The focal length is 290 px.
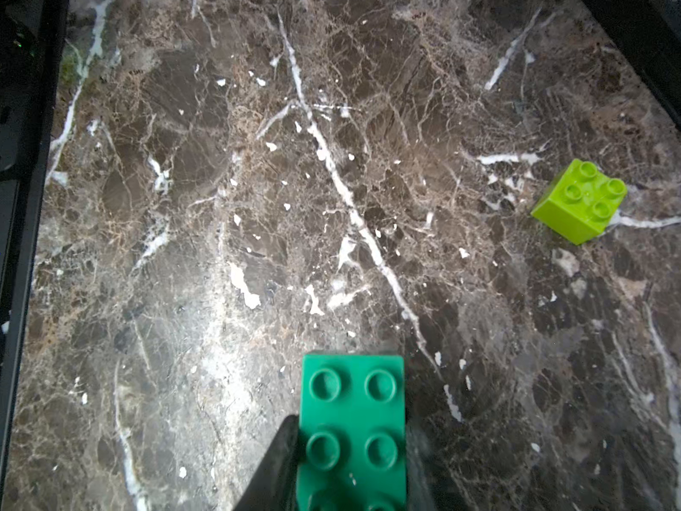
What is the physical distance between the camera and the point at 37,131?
0.726 ft

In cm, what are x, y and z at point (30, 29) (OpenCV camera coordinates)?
(-24.7, -16.8, 24.0)

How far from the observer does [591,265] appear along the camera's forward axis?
16.3cm

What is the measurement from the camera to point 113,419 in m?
0.162

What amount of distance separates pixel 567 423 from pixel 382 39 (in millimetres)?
263

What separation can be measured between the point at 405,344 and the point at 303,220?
0.310ft

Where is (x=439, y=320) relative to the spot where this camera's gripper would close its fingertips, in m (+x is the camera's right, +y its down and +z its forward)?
(0.054, -0.018, 0.068)

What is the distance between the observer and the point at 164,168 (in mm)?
206

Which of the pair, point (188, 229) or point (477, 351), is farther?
point (188, 229)

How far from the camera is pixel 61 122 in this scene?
225 millimetres

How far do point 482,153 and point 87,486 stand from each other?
29.2cm

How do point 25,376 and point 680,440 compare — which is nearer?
point 680,440

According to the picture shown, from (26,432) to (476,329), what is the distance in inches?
10.25

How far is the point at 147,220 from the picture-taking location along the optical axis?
0.195 metres

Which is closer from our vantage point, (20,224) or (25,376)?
(25,376)

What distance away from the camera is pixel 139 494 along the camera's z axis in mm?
150

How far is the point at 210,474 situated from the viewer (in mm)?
150

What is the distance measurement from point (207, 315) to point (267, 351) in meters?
0.042

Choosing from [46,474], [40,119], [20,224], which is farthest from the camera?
[40,119]

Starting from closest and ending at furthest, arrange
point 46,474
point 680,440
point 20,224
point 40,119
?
1. point 680,440
2. point 46,474
3. point 20,224
4. point 40,119

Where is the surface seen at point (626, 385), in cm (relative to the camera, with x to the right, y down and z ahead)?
(15.1, 6.4, 14.5)

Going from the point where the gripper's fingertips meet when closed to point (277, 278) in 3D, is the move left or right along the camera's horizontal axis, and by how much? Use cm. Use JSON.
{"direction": "left", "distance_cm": 4.2}

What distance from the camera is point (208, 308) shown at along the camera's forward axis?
17.5 cm

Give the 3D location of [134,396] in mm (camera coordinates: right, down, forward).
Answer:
(-117, 75, 164)

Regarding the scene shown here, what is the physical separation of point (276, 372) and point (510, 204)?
0.171 metres

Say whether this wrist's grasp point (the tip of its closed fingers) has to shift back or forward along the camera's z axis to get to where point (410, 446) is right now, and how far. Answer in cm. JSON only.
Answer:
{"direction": "back", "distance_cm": 1.9}

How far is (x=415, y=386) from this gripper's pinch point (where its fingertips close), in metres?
0.072
